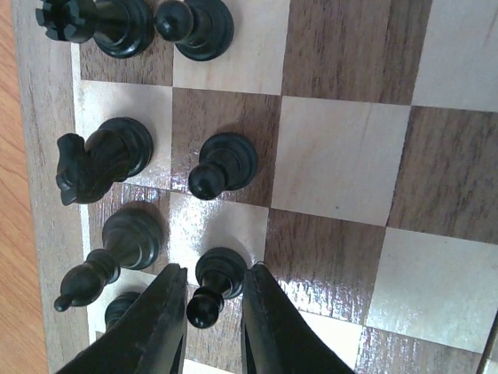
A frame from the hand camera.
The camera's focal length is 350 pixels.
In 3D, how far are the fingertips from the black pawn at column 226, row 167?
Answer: 35 mm
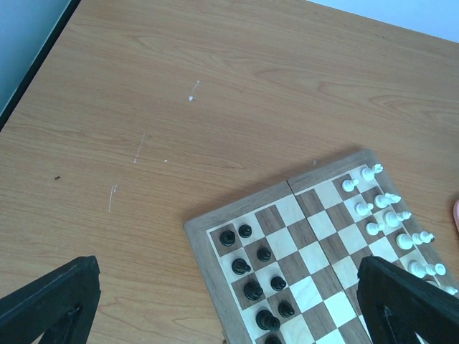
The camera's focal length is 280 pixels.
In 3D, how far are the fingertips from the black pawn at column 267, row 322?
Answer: 230 mm
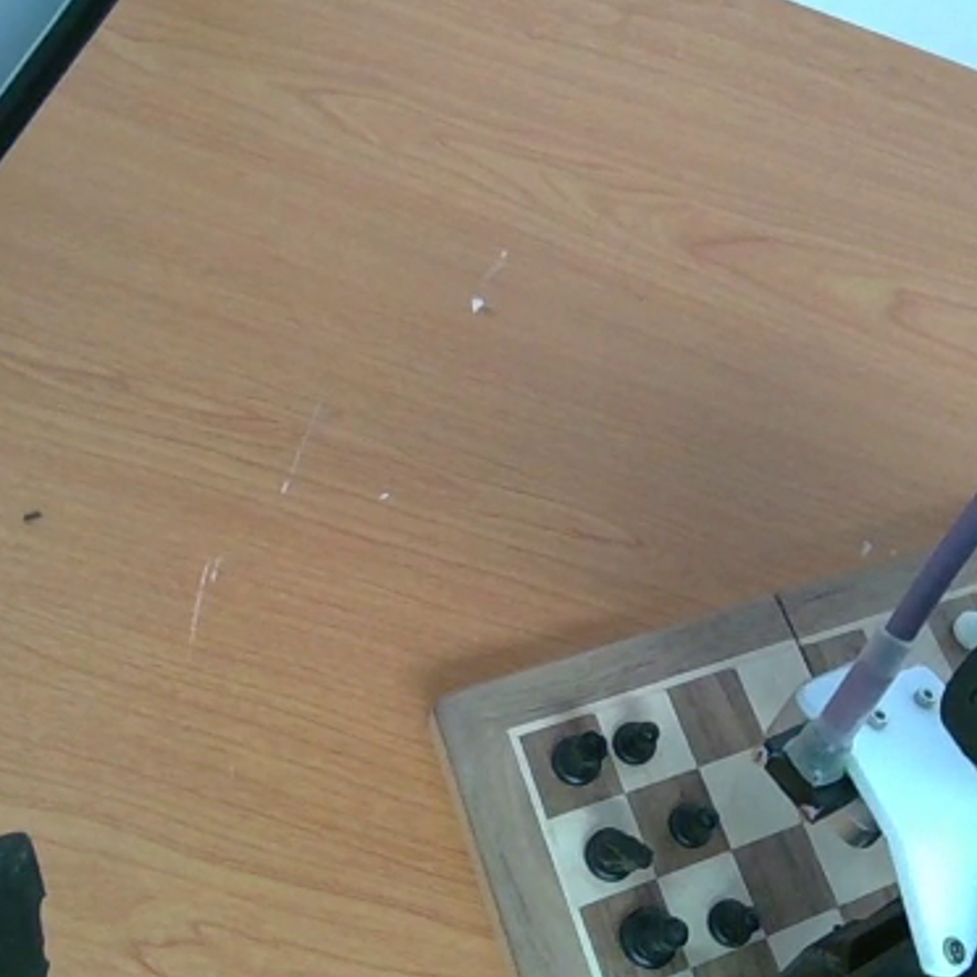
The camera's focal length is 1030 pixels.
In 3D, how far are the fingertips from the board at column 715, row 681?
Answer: 302 mm
